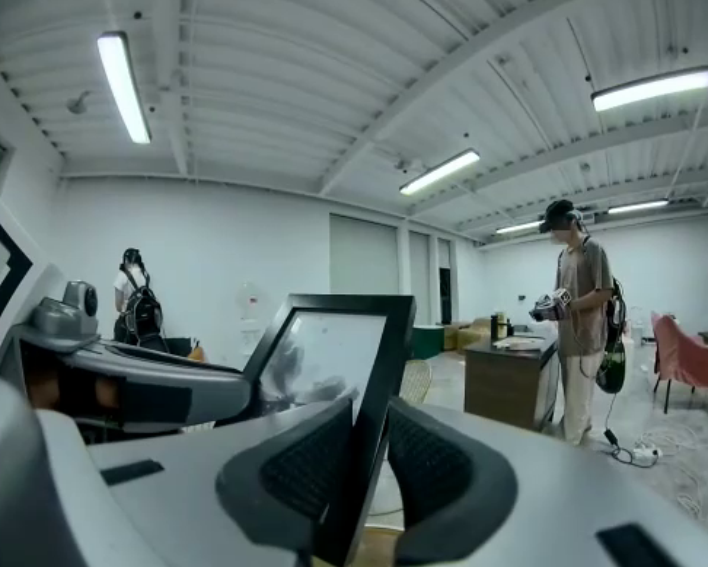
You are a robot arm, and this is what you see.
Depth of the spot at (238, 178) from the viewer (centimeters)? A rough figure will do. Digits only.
261
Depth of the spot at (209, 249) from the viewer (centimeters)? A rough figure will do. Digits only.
258
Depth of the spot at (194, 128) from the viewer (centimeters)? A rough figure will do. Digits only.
178
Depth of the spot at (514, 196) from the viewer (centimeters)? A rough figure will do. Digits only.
324
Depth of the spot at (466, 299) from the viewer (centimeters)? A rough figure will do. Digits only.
464
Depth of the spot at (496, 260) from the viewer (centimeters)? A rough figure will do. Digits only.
476
